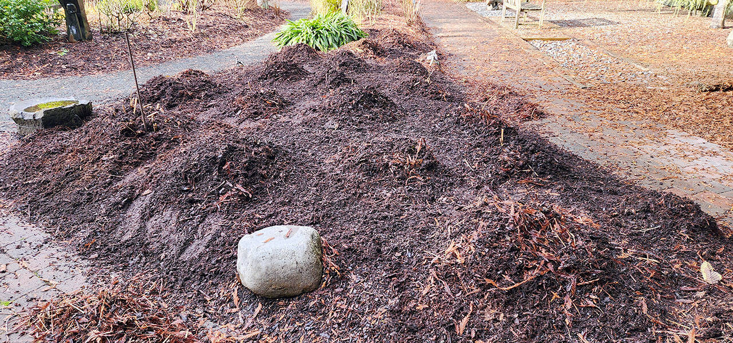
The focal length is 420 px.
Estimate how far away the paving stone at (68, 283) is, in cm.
249.2
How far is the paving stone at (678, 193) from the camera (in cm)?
344.9
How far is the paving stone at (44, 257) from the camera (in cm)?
270.5
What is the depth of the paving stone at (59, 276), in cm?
257.2
